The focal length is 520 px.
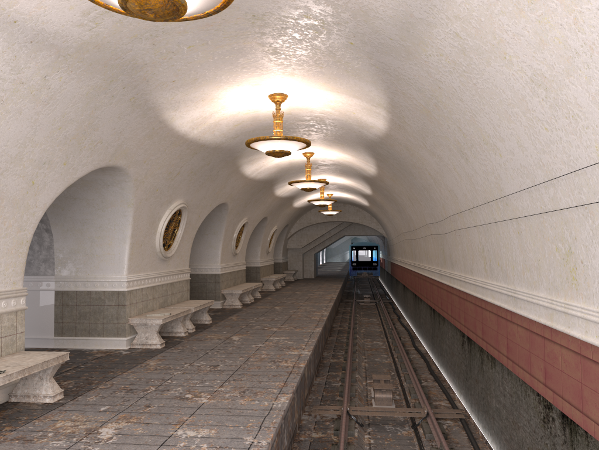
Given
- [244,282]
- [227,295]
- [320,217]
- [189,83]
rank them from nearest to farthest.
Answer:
[189,83], [227,295], [244,282], [320,217]

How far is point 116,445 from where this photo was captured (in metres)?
4.43

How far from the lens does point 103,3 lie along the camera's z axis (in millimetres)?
3311

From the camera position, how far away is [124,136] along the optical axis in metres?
6.99

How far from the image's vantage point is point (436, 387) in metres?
10.0

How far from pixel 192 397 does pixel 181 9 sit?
4265 millimetres

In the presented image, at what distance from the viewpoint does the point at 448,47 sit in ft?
13.8

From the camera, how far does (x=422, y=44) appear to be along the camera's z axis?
450 centimetres

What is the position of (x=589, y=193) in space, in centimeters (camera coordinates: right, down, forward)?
(193, -21, 345)

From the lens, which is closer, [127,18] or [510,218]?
[127,18]

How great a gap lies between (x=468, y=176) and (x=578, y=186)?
2.69 meters

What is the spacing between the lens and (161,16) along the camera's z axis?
3.11 meters

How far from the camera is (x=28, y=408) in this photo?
5.50 metres

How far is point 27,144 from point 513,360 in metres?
5.70

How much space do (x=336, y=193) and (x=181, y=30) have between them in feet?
55.7

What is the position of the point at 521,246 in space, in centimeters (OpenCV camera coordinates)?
(221, 21, 517)

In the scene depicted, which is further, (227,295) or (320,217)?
(320,217)

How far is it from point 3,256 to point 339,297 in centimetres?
1602

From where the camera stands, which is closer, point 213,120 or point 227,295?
point 213,120

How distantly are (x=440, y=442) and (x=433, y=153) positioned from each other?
3.86 meters

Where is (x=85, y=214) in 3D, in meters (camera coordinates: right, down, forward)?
(-3.58, -0.17, 8.67)

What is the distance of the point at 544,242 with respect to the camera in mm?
4520

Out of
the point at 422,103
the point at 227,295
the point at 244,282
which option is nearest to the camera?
the point at 422,103
